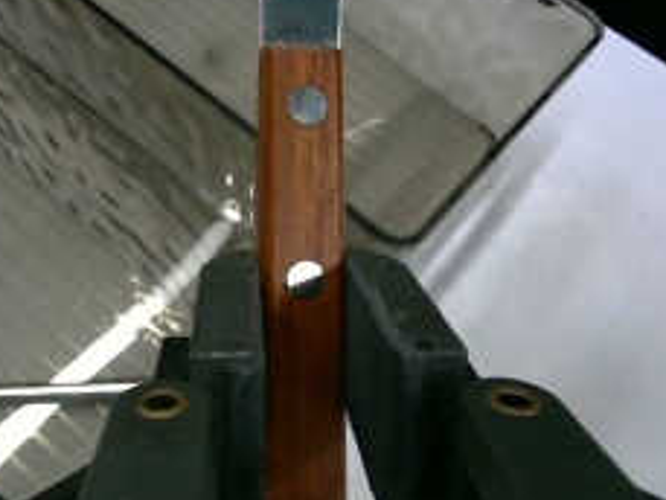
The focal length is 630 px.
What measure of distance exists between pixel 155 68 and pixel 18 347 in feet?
0.360

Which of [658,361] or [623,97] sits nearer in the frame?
[658,361]

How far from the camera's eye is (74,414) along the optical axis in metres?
0.208

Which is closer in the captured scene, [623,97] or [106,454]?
[106,454]

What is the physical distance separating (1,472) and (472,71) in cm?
26.6

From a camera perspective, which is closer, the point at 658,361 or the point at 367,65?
the point at 658,361

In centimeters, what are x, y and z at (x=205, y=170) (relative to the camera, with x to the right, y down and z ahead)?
(-4.5, -2.8, 21.7)

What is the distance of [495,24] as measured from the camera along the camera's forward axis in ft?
0.967

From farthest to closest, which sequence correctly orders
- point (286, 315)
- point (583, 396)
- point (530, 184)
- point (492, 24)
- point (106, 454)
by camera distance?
1. point (530, 184)
2. point (492, 24)
3. point (583, 396)
4. point (286, 315)
5. point (106, 454)

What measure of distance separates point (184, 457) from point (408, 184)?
9.95 inches

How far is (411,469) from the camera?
7.5 cm

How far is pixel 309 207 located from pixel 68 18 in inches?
6.37

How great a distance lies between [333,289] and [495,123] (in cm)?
25.2

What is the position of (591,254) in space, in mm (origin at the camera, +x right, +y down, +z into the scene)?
(120, 2, 315)

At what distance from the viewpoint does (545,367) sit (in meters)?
0.277

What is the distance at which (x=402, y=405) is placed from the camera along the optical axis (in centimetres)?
7.4

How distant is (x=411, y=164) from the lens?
30.8 centimetres

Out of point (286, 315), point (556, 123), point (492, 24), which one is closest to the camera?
point (286, 315)

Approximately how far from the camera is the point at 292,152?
0.093 meters

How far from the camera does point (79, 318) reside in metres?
0.225

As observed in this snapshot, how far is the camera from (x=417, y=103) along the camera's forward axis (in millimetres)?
328

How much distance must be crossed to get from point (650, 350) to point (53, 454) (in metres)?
0.253

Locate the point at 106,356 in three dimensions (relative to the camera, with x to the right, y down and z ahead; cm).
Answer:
(-8.3, 3.9, 22.1)
